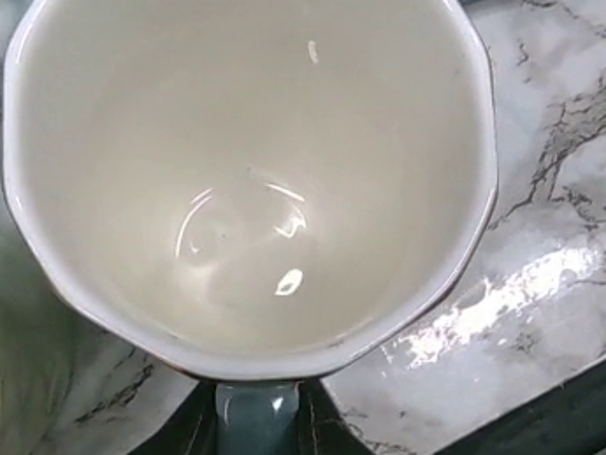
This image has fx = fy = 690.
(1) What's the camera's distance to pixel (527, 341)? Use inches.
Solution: 9.3
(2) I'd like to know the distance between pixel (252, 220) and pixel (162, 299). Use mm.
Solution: 27
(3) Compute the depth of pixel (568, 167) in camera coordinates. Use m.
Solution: 0.242
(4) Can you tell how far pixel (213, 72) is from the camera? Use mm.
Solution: 136
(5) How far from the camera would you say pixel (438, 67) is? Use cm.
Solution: 12.5
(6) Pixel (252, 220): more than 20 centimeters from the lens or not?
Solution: No
